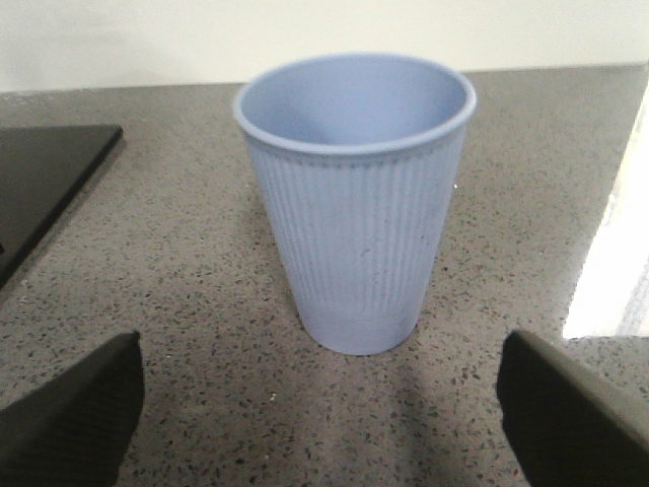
**What's the spacing between the jaw tips and the light blue ribbed cup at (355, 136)?
[1] 492 mm [2] 244 mm [3] 121 mm [4] 993 mm**
3

